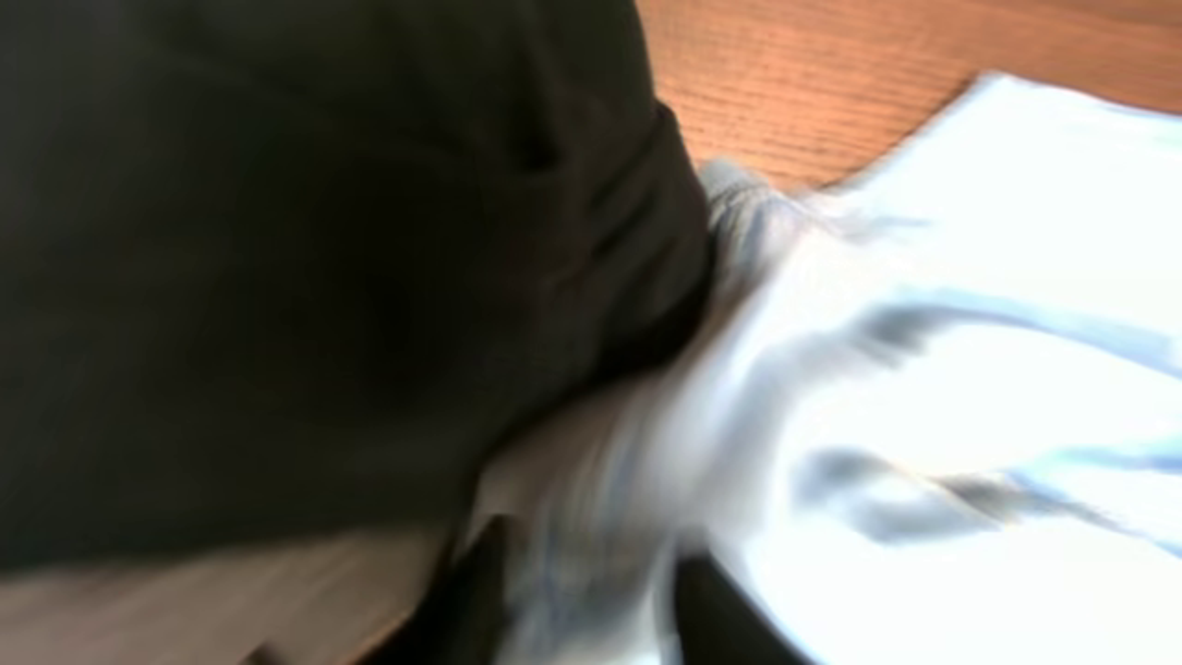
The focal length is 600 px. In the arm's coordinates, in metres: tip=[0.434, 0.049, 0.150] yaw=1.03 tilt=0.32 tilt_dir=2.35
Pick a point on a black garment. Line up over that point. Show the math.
Black garment: pixel (355, 205)
Where the gripper would land: (572, 449)
Error right in the image ≈ -0.039 m
Error up in the image ≈ 0.053 m
Image right, in the arm's axes = (cos(yaw), sin(yaw)) = (cos(1.03), sin(1.03)) = (0.515, 0.857)
Image up, in the arm's axes = (-sin(yaw), cos(yaw)) = (-0.857, 0.515)
Move = error right * image right + error up * image up = -0.039 * (0.515, 0.857) + 0.053 * (-0.857, 0.515) = (-0.066, -0.006) m
Target = tip + move = (0.434, 0.049) + (-0.066, -0.006) = (0.368, 0.043) m
Distance to move = sqrt((-0.066)^2 + (-0.006)^2) = 0.066 m
Lined up before the move (within 0.02 m)? 0.066 >= 0.02, so no
